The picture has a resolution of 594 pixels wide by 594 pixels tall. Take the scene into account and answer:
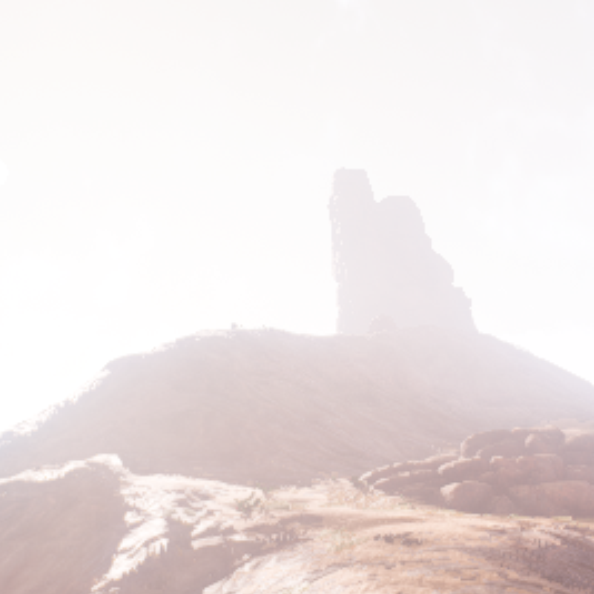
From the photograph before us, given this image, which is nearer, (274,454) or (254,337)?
(274,454)

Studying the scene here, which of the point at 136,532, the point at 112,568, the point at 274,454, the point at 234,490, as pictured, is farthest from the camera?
the point at 274,454

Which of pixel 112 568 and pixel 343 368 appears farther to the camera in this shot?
pixel 343 368

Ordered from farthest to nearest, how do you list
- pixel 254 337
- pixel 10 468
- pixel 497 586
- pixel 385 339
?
pixel 385 339
pixel 254 337
pixel 10 468
pixel 497 586

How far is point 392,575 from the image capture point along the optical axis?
742 inches

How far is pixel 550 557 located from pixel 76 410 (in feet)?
108

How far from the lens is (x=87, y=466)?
106ft

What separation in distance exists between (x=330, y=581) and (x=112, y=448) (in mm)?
23070

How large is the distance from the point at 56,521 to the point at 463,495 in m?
15.8

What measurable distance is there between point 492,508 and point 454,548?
35.3 ft

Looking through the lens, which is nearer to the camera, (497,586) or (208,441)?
(497,586)

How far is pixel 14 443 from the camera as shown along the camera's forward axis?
45.1m

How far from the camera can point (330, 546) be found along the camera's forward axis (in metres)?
22.1

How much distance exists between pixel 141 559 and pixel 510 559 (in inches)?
460

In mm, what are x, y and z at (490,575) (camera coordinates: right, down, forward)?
(4919, 6746, 18445)

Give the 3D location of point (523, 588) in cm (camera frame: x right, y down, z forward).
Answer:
(557, 687, 1786)

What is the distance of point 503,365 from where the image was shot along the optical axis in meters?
79.4

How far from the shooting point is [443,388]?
70104mm

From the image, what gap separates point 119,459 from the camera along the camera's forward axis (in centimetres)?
3772

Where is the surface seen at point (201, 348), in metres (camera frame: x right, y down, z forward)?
(-6.42, 3.23, 52.31)

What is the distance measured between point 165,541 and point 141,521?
98.9 inches

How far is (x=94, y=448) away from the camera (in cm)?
4139

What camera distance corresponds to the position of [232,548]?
80.1ft
